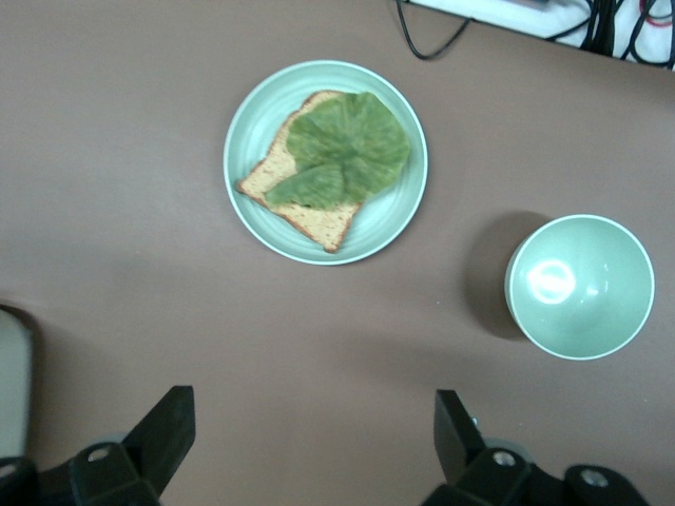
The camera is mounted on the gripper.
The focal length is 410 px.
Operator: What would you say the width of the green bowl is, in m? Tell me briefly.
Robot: Looks like 0.131 metres.
